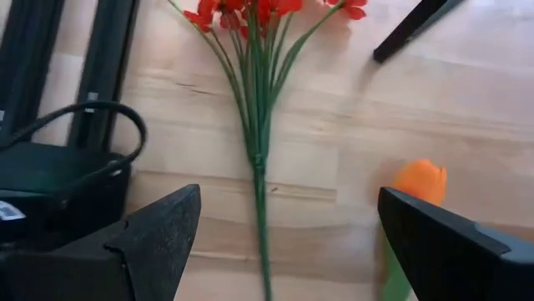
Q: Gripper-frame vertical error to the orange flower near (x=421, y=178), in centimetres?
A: You'd move 2.7 cm down.
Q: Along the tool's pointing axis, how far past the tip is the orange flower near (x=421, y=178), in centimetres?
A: 7.8 cm from the fingertips.
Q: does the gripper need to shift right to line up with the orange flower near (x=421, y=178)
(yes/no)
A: yes
